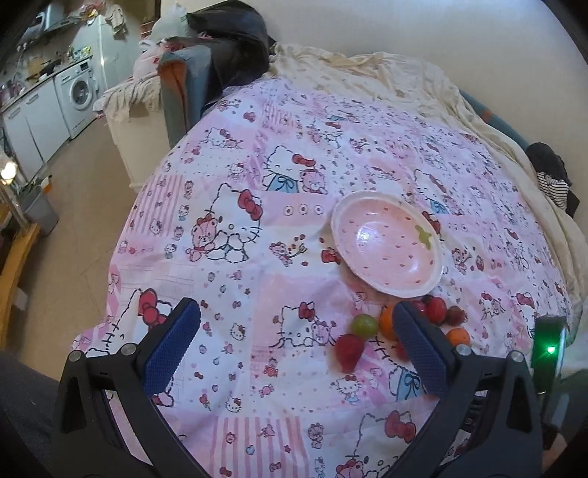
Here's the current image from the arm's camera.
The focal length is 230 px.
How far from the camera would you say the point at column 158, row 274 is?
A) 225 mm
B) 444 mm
A
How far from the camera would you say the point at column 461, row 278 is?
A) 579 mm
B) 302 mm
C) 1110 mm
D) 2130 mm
B
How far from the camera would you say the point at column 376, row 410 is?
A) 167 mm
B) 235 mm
A
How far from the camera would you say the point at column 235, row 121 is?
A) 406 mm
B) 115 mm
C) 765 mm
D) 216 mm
A
